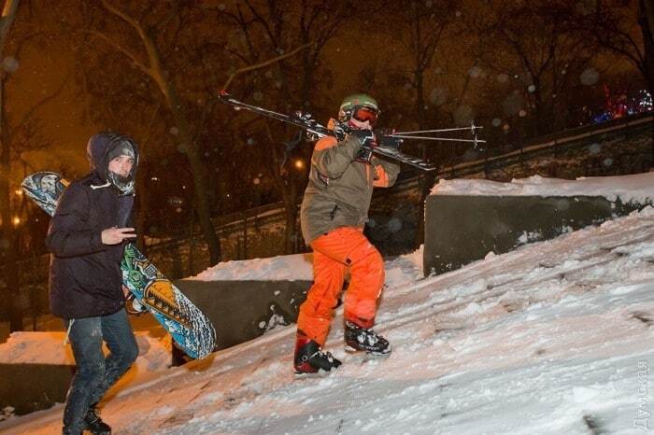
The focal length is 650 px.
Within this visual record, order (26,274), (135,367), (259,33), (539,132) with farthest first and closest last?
(539,132) → (26,274) → (259,33) → (135,367)

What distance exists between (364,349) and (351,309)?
0.30 metres

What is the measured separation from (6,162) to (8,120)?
9.13 ft

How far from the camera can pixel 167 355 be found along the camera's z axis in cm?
788

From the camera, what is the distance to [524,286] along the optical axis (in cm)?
548

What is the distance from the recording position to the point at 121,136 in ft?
13.3

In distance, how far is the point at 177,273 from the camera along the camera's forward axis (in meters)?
26.2

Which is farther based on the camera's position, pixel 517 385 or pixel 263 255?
pixel 263 255

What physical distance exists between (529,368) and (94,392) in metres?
2.66

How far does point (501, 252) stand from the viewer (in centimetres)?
750

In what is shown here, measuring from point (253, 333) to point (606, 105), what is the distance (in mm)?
33637

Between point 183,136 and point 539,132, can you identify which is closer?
point 183,136

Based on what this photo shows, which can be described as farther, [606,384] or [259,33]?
[259,33]

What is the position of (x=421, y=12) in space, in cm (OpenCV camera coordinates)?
(298, -645, 2033)

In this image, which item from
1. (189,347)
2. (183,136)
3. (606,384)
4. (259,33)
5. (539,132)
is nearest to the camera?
(606,384)

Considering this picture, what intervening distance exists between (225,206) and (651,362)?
103 ft

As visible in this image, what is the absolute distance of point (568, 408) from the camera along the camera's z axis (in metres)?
2.64

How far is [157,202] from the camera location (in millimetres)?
32219

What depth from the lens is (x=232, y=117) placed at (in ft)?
80.1

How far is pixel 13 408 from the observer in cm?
809

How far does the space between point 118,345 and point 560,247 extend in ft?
14.9

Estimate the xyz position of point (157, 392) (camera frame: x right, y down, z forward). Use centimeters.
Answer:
(-153, 158, 583)

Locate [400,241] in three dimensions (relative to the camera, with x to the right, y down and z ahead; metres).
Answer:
(3.17, 1.03, 27.94)
